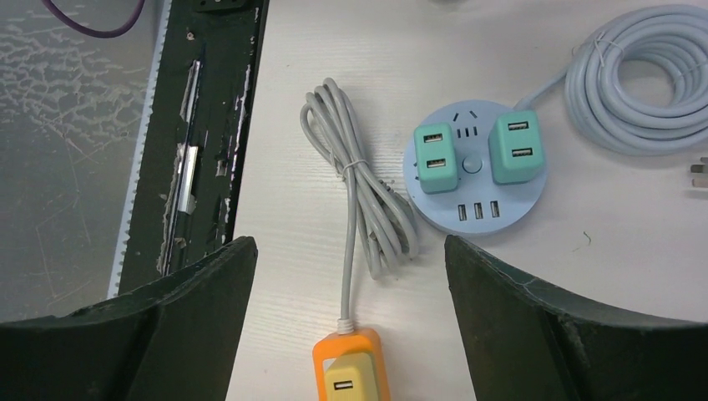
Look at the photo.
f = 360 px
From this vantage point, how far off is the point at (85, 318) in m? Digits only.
0.067

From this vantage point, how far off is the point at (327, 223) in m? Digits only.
0.331

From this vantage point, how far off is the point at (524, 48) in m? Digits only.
0.317

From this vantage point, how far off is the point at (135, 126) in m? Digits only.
0.403

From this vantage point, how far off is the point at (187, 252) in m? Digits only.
0.360

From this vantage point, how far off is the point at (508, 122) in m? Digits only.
0.235

